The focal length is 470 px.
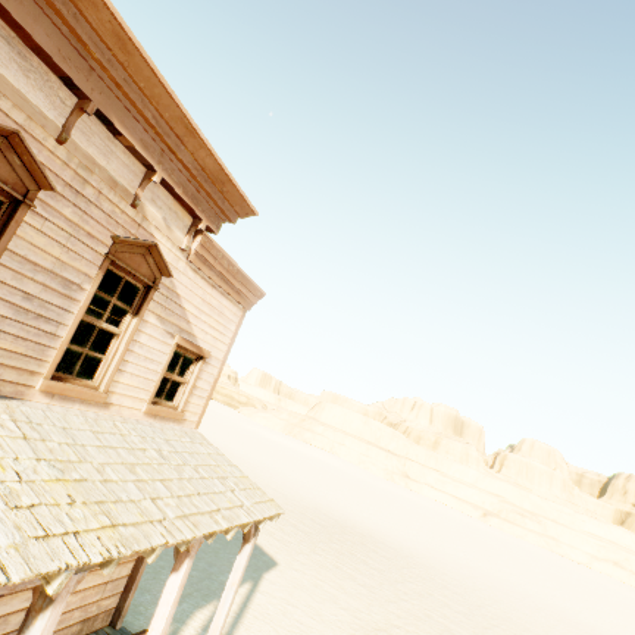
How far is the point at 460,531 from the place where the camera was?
58.9 m

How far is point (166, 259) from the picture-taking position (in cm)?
707

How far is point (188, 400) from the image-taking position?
898cm

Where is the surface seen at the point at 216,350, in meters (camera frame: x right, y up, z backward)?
(-2.07, -0.62, -9.41)

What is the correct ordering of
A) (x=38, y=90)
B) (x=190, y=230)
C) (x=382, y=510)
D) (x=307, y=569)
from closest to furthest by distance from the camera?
1. (x=38, y=90)
2. (x=190, y=230)
3. (x=307, y=569)
4. (x=382, y=510)

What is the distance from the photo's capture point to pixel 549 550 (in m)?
85.1

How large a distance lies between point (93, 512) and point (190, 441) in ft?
13.6

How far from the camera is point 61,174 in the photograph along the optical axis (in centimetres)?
488

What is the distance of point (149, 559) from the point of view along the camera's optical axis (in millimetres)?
4897

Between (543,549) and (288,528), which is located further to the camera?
(543,549)

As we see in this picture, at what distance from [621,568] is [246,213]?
335ft

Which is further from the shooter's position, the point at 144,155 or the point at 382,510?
the point at 382,510

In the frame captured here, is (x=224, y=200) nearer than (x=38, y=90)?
No

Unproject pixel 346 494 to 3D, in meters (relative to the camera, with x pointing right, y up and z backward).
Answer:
(2.38, -16.42, -47.13)

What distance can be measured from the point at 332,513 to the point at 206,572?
2039 centimetres

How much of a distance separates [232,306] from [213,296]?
851 millimetres

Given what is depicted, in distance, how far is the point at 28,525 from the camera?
3.61 metres

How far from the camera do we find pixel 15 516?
3588 millimetres

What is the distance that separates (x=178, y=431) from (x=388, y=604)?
14.2 m

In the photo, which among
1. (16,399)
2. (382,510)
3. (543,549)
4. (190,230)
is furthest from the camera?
(543,549)

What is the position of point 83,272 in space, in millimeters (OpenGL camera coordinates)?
(-2957, 578, -5621)

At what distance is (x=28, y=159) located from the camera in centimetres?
439

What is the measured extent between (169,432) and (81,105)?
5.49 metres
